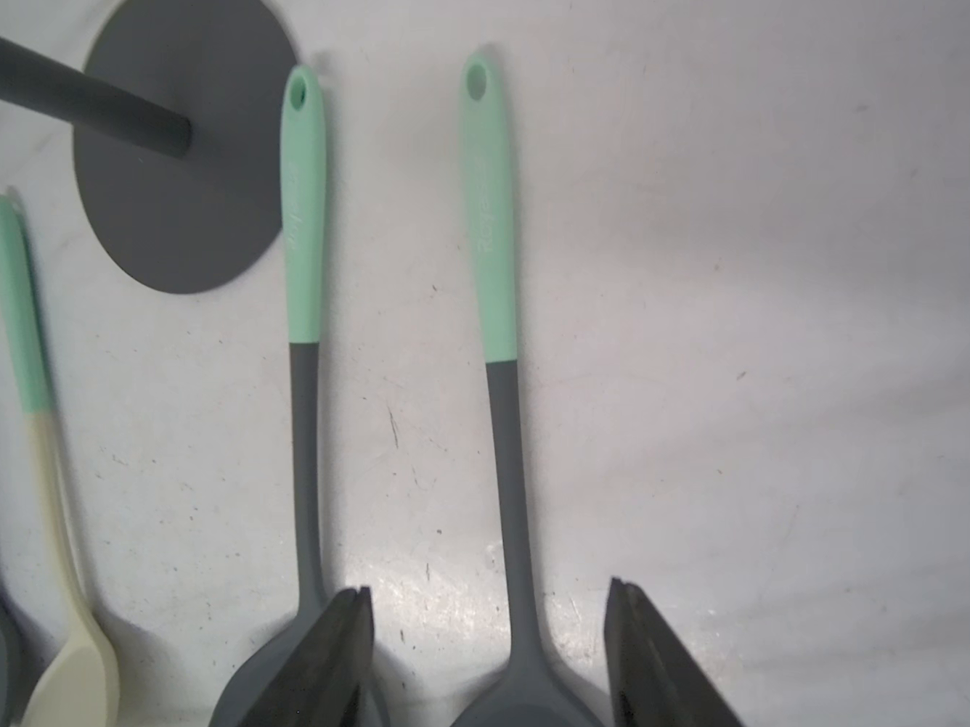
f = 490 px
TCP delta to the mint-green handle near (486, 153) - 1 mm to the left, 63 mm up, 134 mm forward
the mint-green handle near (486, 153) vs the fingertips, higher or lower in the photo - higher
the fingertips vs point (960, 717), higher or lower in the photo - higher
